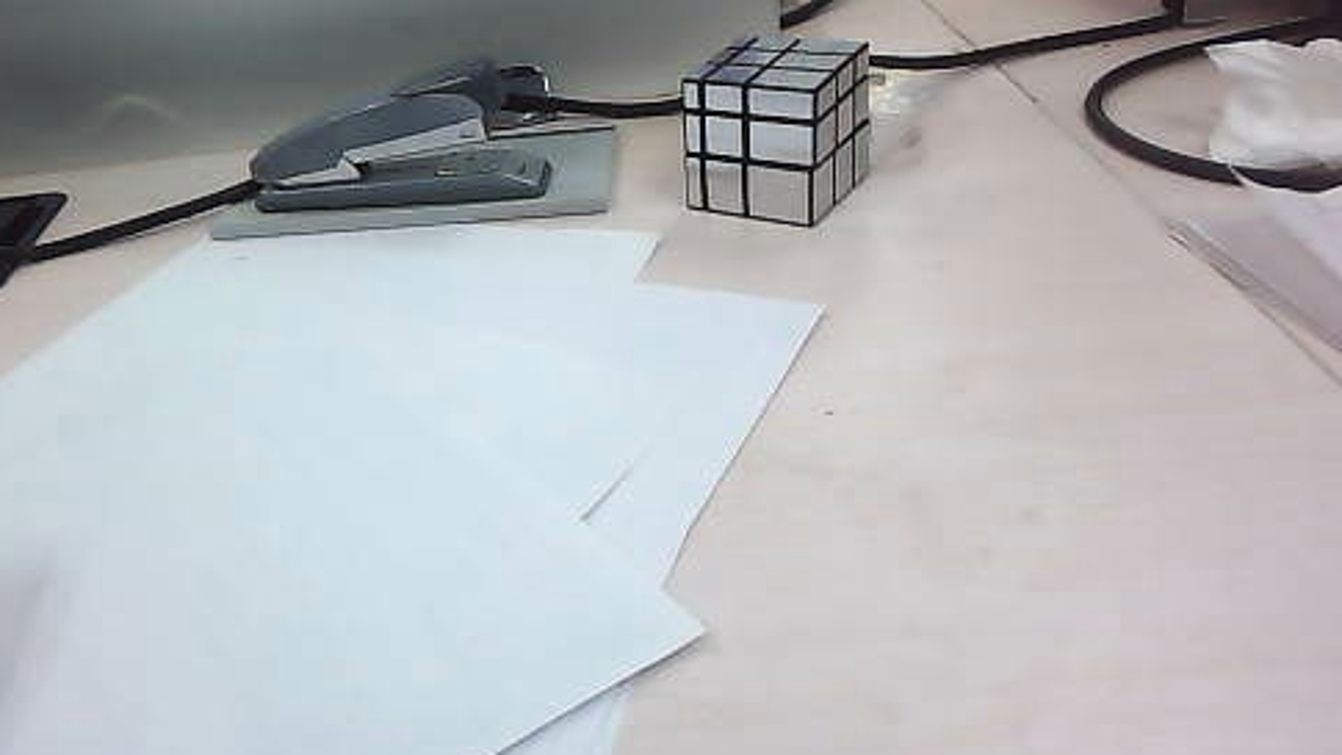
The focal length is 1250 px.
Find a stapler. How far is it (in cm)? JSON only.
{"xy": [410, 147], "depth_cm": 55.7}
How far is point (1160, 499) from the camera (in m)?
0.337
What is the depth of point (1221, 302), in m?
0.415
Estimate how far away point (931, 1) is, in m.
0.726
